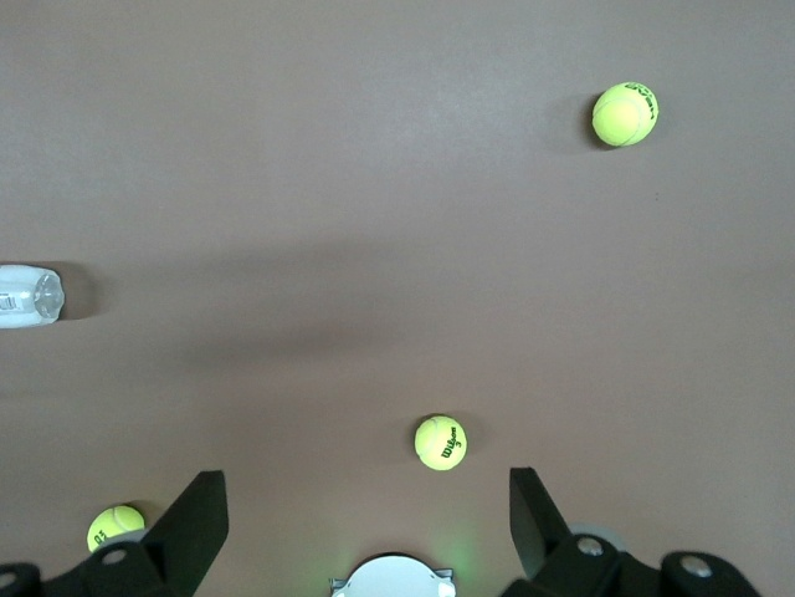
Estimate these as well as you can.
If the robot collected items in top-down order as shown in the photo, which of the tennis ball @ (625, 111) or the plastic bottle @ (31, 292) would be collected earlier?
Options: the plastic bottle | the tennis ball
the tennis ball
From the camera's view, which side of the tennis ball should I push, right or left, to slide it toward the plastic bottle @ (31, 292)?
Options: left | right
right
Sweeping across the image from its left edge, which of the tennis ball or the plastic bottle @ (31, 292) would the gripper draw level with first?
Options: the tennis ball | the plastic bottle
the plastic bottle
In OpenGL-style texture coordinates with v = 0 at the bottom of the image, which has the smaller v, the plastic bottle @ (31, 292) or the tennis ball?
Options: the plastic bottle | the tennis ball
the plastic bottle
